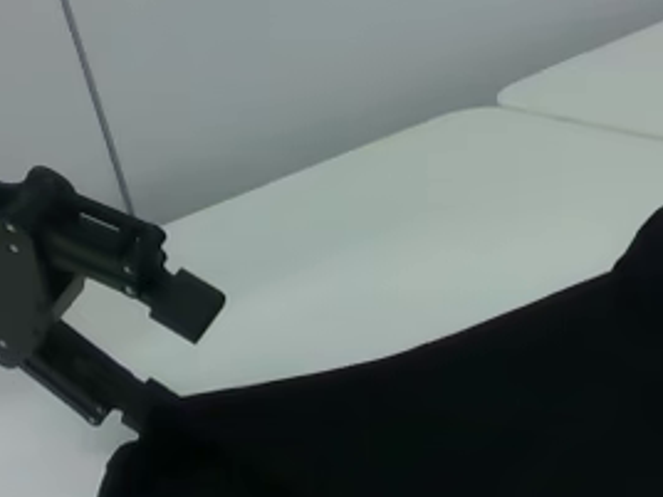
(1) How far back from the lens is the spot at pixel 169,159? Use cm. Leave out the unit.
Solution: 89.2
(2) How far does the spot at pixel 493,60 lie from the point of view of this shot? Use cm. Leave out the unit.
Solution: 95.6
(3) Between the spot at pixel 590,48 and the spot at pixel 169,159, what's the distance? Use cm. Leave out the unit.
Solution: 29.0
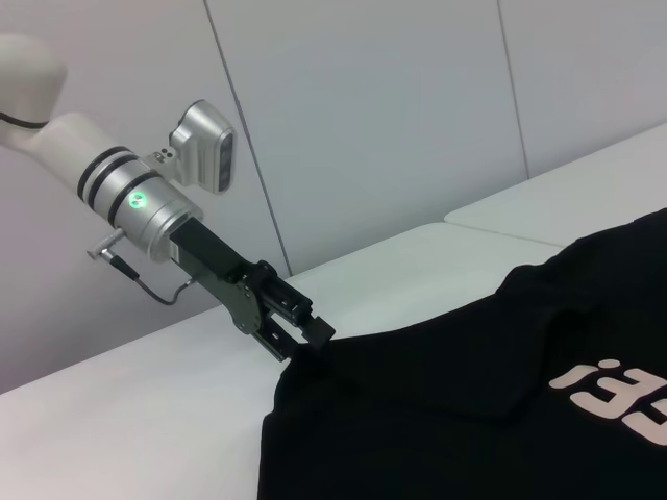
(4) How far back from the lens is the spot at pixel 264,194? Use cm. Leave out the unit.
Solution: 85.8
(5) How far does the white panelled wall at pixel 365,94 lie from the point of view of this shot? Use cm. Leave out the unit.
Solution: 87.4
(6) Between the white panelled wall at pixel 365,94 and the spot at pixel 493,480, what's the distance? Use cm. Leave out the unit.
Solution: 62.3
